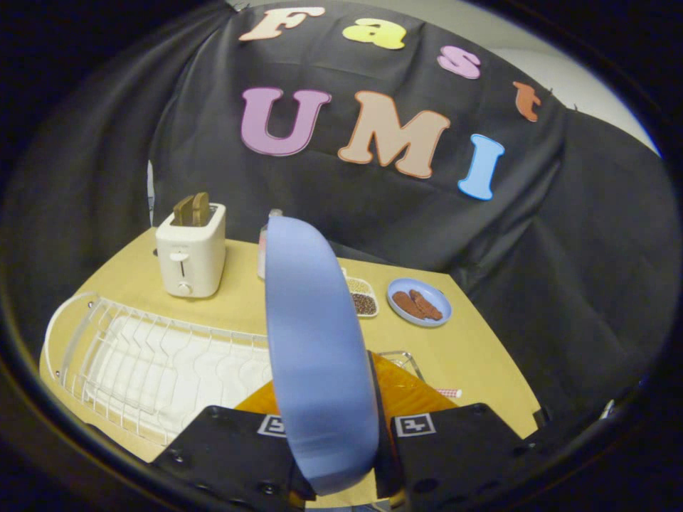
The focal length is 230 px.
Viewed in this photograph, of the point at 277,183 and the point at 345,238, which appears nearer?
the point at 277,183

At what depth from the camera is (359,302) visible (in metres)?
0.584

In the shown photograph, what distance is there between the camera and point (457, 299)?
75.5cm

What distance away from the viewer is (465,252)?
0.960 m

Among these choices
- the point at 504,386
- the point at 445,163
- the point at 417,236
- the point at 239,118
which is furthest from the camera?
the point at 417,236

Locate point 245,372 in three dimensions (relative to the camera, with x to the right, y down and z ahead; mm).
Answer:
(-163, 221, 320)

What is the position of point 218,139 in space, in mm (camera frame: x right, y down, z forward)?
(-442, -488, 649)

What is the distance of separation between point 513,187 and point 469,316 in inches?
27.06

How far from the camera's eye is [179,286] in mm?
397

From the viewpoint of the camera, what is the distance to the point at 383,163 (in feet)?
2.577

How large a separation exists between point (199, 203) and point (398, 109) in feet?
2.412

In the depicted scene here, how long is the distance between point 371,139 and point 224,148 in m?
0.528

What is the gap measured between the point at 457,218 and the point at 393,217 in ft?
0.938

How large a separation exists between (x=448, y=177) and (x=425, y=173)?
0.102 meters

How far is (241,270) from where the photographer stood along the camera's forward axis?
0.592 m

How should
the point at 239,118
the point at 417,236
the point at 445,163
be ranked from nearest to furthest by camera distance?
the point at 239,118
the point at 445,163
the point at 417,236

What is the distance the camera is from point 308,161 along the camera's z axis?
0.765 m

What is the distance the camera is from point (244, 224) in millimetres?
866

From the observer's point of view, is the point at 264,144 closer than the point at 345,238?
Yes

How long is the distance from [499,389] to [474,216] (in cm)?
77.8

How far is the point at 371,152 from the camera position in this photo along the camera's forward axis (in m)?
0.759

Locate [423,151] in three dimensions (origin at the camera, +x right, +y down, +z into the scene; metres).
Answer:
(0.305, -0.455, 0.758)

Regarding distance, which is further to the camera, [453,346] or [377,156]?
[377,156]
